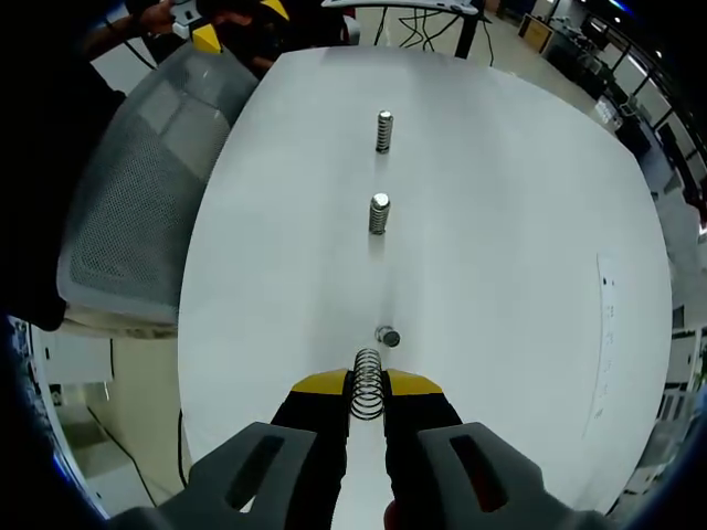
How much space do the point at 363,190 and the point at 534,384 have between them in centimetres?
29.1

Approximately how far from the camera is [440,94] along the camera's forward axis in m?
0.280

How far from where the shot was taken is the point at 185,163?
25.3 centimetres

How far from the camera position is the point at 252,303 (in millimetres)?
212

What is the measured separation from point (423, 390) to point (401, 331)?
0.402 ft

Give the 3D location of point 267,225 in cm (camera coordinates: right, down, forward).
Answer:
(-10.0, -4.7, 23.0)

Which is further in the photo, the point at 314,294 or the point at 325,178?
the point at 325,178

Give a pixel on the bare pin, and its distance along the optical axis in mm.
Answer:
(387, 337), 181 mm

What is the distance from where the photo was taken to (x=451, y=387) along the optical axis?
192 mm

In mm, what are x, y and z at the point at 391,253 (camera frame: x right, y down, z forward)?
(28, -16, 222)

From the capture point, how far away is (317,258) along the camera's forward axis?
0.726 ft

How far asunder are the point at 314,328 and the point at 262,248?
97mm

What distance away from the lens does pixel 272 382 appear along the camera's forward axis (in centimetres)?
19.5

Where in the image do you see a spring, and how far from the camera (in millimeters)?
(365,384), 108 millimeters

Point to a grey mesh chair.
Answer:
[138,188]

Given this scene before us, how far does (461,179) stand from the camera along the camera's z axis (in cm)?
24.1

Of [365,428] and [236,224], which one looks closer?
[365,428]

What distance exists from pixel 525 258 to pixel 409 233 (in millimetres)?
141

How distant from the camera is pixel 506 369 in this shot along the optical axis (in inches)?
7.62

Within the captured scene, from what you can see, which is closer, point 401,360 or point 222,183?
point 401,360
